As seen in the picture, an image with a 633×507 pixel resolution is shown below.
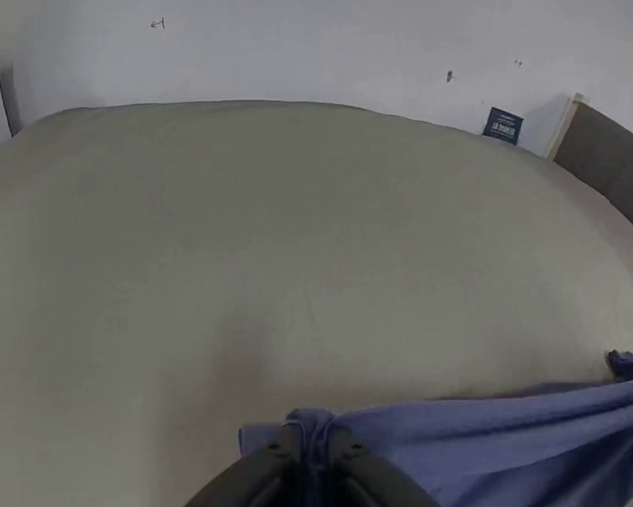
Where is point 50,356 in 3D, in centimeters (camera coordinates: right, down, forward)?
(-25.5, 8.7, 21.6)

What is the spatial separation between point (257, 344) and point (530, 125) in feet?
4.597

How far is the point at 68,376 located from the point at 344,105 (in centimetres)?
105.6

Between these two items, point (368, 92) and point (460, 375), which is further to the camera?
point (368, 92)

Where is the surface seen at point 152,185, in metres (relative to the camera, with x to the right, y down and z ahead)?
(-0.259, -0.115, 0.454)

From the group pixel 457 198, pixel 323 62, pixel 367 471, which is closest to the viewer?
pixel 367 471

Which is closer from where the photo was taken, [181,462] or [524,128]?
[181,462]

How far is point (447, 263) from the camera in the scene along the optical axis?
15.82 inches

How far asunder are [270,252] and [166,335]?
0.503ft

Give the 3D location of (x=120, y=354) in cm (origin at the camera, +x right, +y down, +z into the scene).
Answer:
(-17.8, 8.6, 23.6)

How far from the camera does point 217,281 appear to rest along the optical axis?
1.049 feet

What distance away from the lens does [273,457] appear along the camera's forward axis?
0.079m

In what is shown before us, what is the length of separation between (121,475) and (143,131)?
733 mm

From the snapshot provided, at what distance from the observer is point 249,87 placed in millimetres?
934

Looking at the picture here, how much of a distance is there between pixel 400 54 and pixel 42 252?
109.0cm

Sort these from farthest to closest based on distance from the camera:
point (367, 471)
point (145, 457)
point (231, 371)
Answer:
point (231, 371) → point (145, 457) → point (367, 471)

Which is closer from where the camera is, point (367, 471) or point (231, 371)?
point (367, 471)

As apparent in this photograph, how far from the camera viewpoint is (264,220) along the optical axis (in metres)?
0.413

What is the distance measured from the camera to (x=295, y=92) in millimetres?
963

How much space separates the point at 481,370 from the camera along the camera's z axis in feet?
0.904

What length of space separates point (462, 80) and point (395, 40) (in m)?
0.290

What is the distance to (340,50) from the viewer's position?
889 millimetres

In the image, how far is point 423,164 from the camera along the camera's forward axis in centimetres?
67.2
